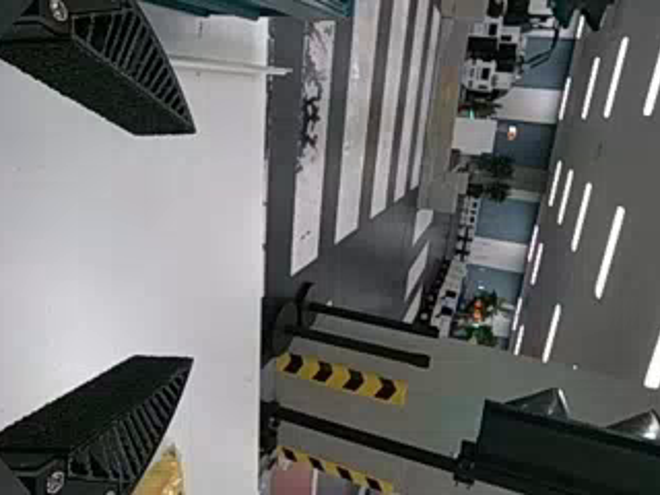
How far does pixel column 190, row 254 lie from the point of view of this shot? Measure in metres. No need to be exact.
0.5 meters.
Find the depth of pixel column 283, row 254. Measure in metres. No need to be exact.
2.5 meters.
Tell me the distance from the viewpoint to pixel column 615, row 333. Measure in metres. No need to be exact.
4.9 meters.
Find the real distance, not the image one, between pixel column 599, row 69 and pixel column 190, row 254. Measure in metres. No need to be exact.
10.4 meters.
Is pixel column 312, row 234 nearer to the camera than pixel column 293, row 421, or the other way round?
Pixel column 293, row 421.
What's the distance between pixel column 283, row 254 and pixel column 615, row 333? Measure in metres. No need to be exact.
4.3 meters.
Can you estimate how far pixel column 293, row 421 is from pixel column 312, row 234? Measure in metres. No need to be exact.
1.4 meters.
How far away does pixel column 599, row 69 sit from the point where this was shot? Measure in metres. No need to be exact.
8.5 meters.
